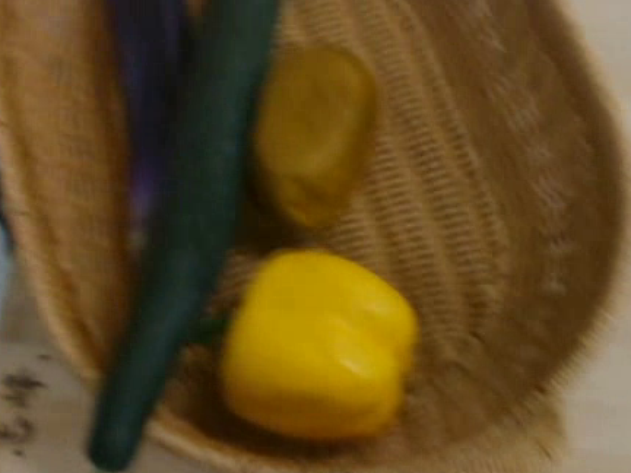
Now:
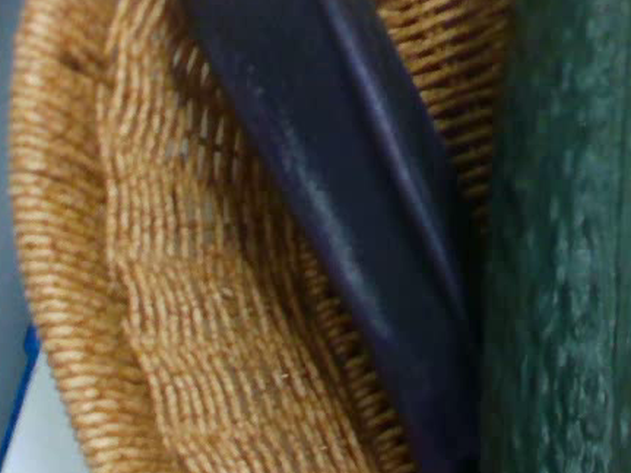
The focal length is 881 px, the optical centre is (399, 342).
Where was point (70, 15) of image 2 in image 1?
out of view
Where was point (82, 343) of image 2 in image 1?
out of view
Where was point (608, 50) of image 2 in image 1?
out of view
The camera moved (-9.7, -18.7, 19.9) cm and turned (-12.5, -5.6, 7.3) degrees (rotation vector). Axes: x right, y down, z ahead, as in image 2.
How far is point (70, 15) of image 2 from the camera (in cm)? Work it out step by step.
Match in image 1: out of view, so can't triangulate
Depth: about 19.3 cm
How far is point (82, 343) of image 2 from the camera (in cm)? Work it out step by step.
Match in image 1: out of view, so can't triangulate
Depth: about 17.9 cm
